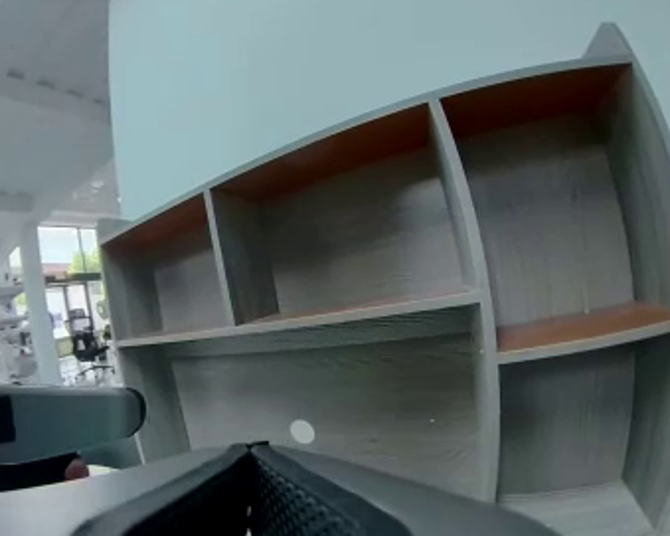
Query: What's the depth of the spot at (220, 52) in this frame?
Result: Somewhere near 532 millimetres.
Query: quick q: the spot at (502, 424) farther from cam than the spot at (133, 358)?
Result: No.
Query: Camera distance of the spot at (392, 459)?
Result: Roughly 449 millimetres.
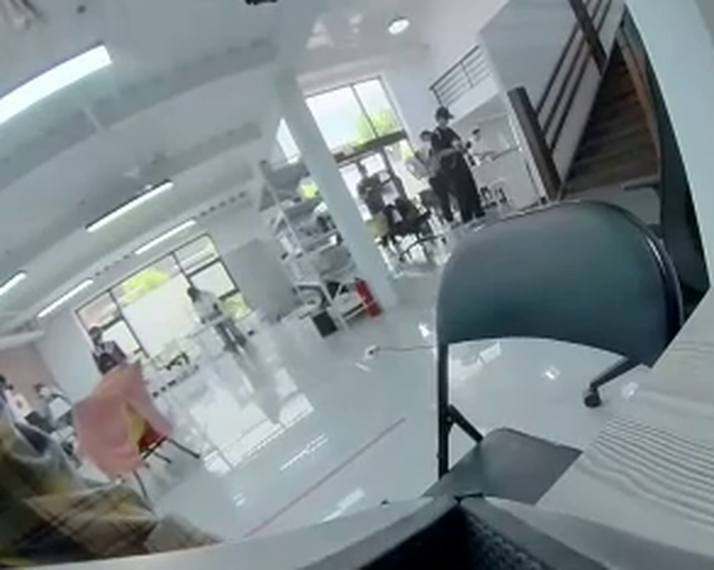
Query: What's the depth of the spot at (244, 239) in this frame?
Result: Somewhere near 4515 millimetres.
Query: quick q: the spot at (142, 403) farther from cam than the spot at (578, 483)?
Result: Yes.
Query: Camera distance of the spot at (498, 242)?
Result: Roughly 511 millimetres.
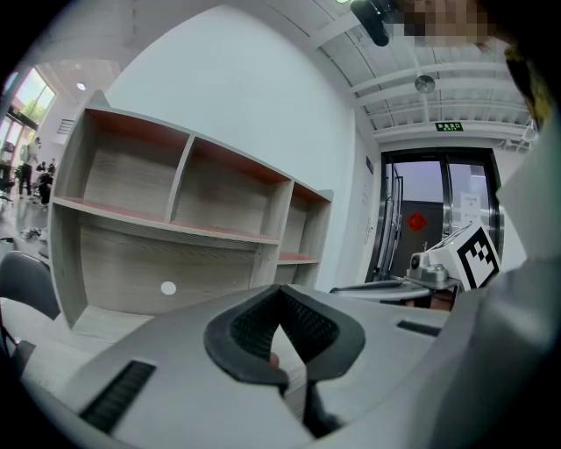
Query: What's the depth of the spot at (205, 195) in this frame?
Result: Somewhere near 382 millimetres.
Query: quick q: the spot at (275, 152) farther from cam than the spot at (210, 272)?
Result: Yes.
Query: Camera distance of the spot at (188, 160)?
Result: Roughly 295 millimetres.
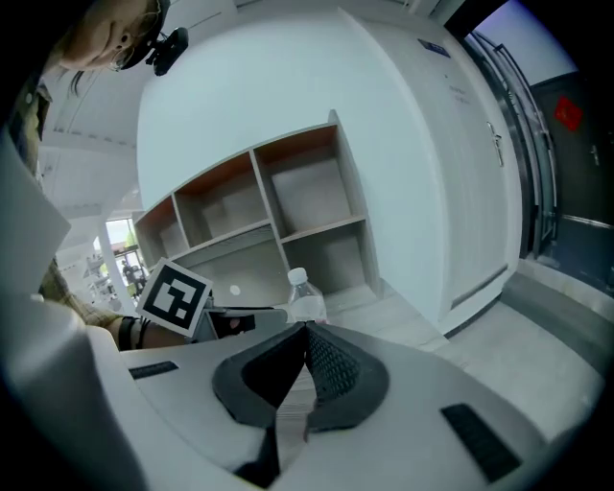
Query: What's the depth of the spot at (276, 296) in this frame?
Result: Somewhere near 584 millimetres.
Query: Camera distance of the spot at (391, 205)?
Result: Roughly 490 millimetres.
